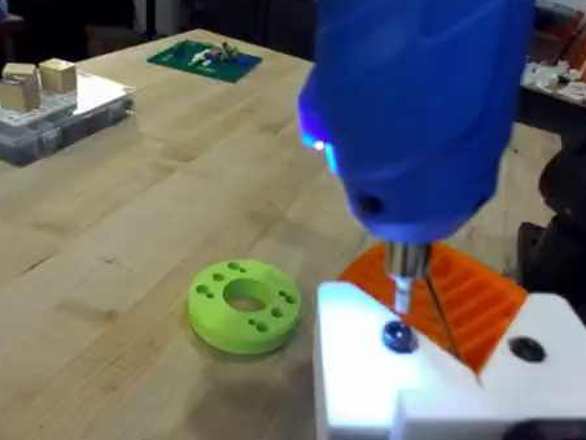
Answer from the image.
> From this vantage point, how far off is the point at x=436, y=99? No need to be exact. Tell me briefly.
The depth of the point at x=436, y=99 is 0.09 m.
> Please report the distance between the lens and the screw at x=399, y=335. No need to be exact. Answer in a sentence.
From the viewpoint of this photo, the screw at x=399, y=335 is 0.09 m away.
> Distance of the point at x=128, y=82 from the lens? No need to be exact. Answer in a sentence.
The point at x=128, y=82 lies at roughly 0.70 m from the camera.
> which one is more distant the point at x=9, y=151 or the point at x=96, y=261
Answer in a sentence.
Of the point at x=9, y=151 and the point at x=96, y=261, the more remote from the camera is the point at x=9, y=151.
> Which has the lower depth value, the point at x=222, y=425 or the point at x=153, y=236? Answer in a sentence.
Comparing the point at x=222, y=425 with the point at x=153, y=236, the nearer to the camera is the point at x=222, y=425.
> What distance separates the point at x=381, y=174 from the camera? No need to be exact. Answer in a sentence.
Looking through the camera, the point at x=381, y=174 is about 0.11 m away.
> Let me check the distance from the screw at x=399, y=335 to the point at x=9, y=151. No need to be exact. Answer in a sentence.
The distance separating the screw at x=399, y=335 and the point at x=9, y=151 is roughly 0.52 m.
